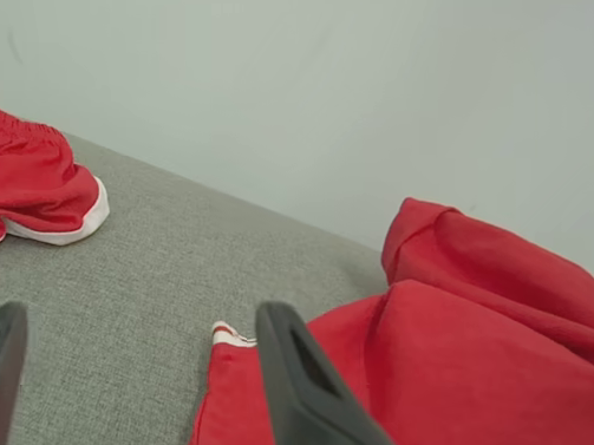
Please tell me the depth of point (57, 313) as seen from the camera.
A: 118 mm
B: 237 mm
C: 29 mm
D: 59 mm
B
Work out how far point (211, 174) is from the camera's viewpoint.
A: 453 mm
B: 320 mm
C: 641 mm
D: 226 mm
C
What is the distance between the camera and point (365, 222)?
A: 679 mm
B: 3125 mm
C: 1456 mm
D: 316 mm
A
